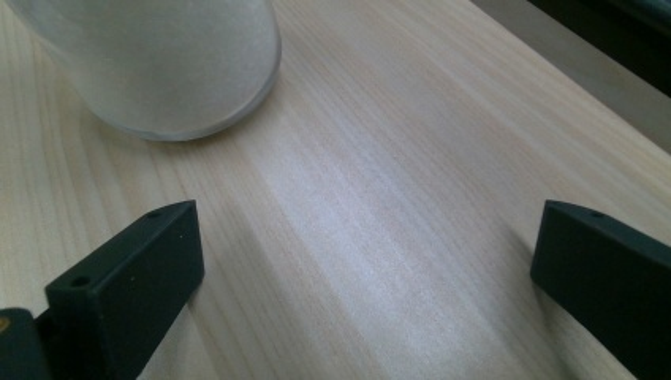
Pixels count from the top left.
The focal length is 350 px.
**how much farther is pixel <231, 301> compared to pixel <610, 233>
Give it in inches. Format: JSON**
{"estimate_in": 1.9}

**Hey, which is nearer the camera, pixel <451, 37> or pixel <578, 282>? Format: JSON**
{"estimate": "pixel <578, 282>"}

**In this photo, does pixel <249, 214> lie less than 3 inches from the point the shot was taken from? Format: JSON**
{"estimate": false}

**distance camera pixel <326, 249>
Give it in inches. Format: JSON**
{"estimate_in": 5.2}

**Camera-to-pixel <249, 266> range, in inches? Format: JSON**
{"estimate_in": 5.1}

